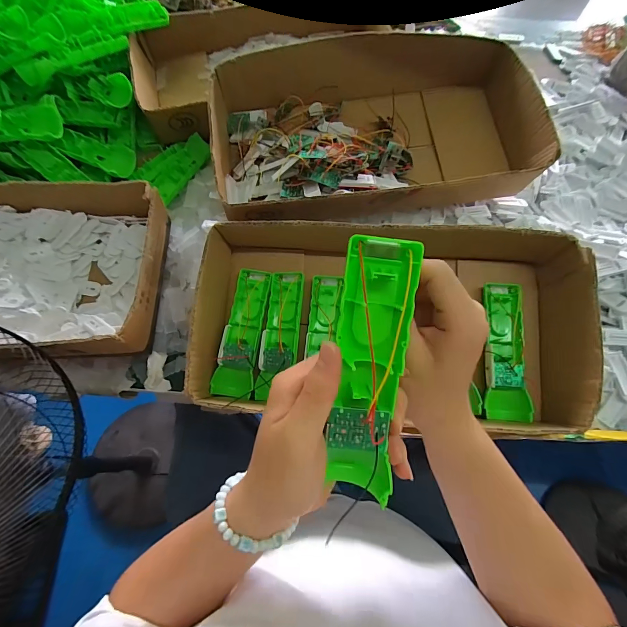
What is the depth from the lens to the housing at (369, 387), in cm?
20.2
